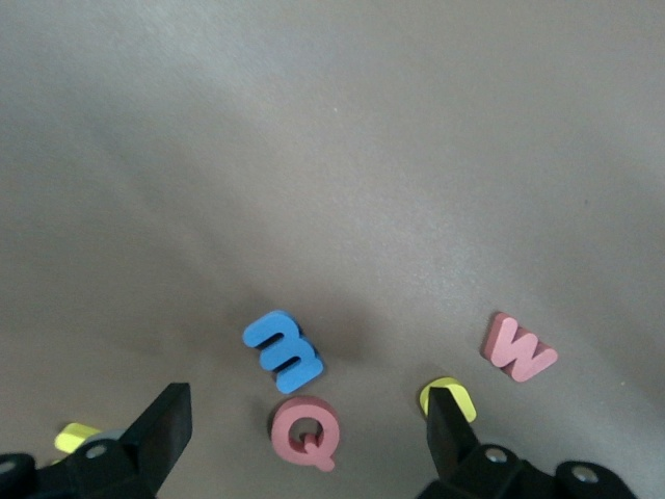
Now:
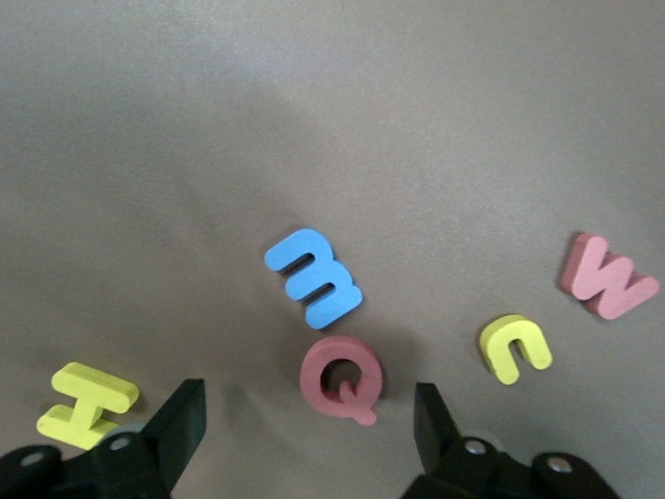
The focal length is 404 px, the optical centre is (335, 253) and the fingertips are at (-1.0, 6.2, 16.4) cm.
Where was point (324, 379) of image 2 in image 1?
[291, 434]
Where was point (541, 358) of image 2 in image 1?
[468, 413]
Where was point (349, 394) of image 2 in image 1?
[312, 446]
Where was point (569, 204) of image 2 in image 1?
[489, 289]
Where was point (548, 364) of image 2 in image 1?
[473, 418]
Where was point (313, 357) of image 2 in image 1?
[282, 416]
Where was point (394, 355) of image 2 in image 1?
[349, 412]
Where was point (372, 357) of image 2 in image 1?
[331, 414]
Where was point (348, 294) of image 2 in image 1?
[312, 365]
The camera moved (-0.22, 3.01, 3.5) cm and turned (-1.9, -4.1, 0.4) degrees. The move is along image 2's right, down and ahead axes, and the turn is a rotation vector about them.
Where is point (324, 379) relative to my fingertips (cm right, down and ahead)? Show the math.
Match in image 1: (291, 434)
Lens distortion: small
With the camera's turn undone = (291, 434) rotated by (1.9, 4.1, -0.4) degrees = (322, 417)
Shift in y = 417 - 379 = 38 px
Pixels from centre = 417 - 253 = 164 px
Depth = (focal length * move down - pixels from centre * move ahead) / shift = (404 * 3.01 - 164 * 3.5) / 38 = (1216.04 - 574) / 38 = 642.04 / 38 = 16.9 cm
Right of the camera = (x - centre x) * depth / focal length = (324 - 335) * 16.9 / 404 = -0.5 cm
Down from the camera = (y - centre y) * depth / focal length = (379 - 253) * 16.9 / 404 = 5.3 cm
Offset = (right, down, depth) - fingertips = (-0.5, 5.3, 16.9) - (-1.0, 6.2, 16.4) = (0.5, -0.9, 0.5) cm
Between the fingers? maybe
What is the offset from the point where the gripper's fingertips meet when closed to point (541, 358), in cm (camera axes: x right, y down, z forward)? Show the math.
Match in image 1: (468, 413)
Lens distortion: small
With the camera's turn undone = (468, 413) rotated by (1.9, 4.1, -0.4) degrees = (500, 401)
Shift in y = 401 - 358 = 43 px
Pixels from centre = 401 - 253 = 148 px
Depth = (focal length * move down - pixels from centre * move ahead) / shift = (404 * 3.01 - 148 * 3.5) / 43 = (1216.04 - 518) / 43 = 698.04 / 43 = 16.2 cm
Right of the camera = (x - centre x) * depth / focal length = (541 - 335) * 16.2 / 404 = 8.3 cm
Down from the camera = (y - centre y) * depth / focal length = (358 - 253) * 16.2 / 404 = 4.2 cm
Offset = (right, down, depth) - fingertips = (8.3, 4.2, 16.2) - (-1.0, 6.2, 16.4) = (9.3, -2.0, -0.2) cm
Between the fingers? no
